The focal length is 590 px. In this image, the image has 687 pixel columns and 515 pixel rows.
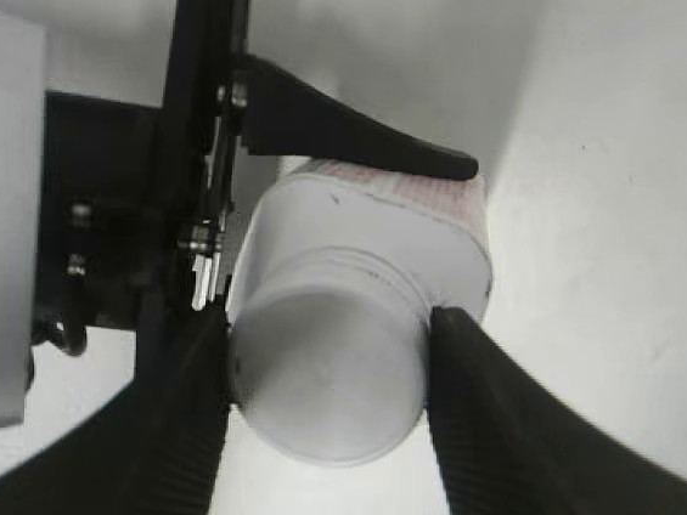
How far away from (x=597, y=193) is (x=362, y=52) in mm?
95

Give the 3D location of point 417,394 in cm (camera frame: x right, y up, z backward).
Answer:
(1.4, -2.5, -11.1)

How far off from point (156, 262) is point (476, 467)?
3.46 inches

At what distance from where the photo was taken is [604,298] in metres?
0.221

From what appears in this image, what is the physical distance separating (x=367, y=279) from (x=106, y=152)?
75mm

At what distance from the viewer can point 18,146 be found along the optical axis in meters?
0.087

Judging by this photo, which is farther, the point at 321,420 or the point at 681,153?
the point at 681,153

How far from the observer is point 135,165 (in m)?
0.143

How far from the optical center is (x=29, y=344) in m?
0.098

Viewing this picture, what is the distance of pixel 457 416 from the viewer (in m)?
0.101

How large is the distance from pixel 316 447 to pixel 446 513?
176 millimetres

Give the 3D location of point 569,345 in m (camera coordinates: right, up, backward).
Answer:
(0.086, -0.033, -0.230)

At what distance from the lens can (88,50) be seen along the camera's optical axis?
0.225m

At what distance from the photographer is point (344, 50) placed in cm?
20.8

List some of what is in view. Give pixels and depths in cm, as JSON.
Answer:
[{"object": "bottle", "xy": [432, 221], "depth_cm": 12.7}]

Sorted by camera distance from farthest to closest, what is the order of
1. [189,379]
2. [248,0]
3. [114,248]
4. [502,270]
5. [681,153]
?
[502,270] → [681,153] → [248,0] → [114,248] → [189,379]

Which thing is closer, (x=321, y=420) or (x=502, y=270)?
(x=321, y=420)

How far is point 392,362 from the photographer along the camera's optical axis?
10.9cm
